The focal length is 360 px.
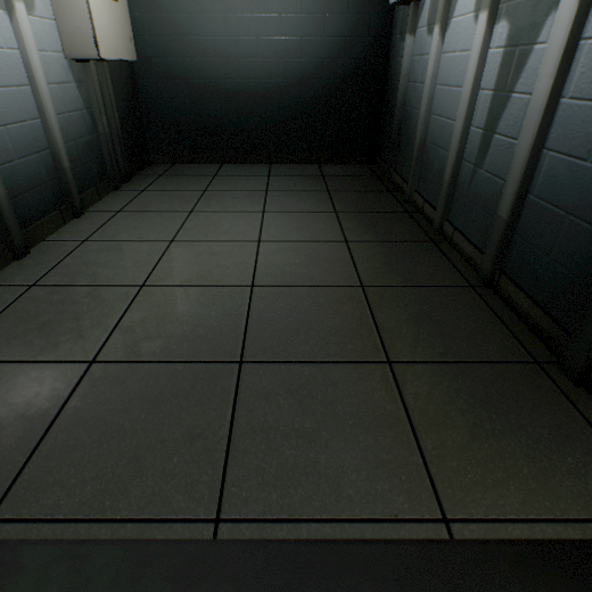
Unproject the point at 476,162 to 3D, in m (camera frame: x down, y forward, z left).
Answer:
(-0.67, 1.81, -0.89)

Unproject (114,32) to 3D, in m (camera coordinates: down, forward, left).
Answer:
(-1.81, 2.39, 1.25)

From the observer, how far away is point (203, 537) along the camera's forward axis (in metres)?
0.79

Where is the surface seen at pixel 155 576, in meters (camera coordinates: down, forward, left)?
(0.53, 0.70, 0.27)

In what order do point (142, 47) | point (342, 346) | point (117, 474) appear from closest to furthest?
point (117, 474)
point (342, 346)
point (142, 47)

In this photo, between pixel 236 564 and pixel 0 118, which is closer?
pixel 236 564

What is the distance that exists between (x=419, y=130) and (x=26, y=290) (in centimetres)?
246

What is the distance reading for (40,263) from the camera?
1.81m

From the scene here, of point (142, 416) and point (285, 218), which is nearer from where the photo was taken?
point (142, 416)

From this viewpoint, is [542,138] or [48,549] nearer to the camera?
[48,549]

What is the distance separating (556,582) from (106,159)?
3.26 meters

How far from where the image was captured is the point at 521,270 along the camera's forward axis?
1486mm

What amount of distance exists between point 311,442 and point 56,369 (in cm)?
87

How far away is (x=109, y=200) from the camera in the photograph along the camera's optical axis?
2660 mm

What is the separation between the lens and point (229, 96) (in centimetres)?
341

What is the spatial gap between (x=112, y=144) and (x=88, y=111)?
0.99 ft

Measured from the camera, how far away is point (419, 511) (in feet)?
2.78

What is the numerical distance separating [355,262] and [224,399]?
3.44 ft

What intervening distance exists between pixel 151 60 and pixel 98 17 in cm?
114

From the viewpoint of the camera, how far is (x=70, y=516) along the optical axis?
32.0 inches

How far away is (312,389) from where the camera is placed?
3.74 feet

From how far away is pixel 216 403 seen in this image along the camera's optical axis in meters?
1.09

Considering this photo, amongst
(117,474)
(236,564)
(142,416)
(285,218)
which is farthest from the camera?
(285,218)
